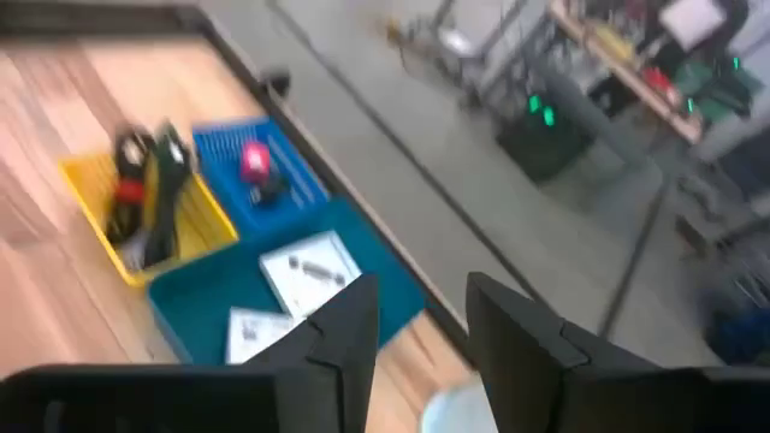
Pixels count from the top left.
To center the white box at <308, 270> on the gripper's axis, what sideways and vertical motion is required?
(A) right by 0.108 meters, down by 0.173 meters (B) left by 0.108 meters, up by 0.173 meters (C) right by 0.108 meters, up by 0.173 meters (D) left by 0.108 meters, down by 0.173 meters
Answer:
(D) left by 0.108 meters, down by 0.173 meters
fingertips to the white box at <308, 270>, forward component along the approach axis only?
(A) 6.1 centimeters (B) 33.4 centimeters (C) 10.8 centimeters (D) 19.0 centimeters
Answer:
(B) 33.4 centimeters
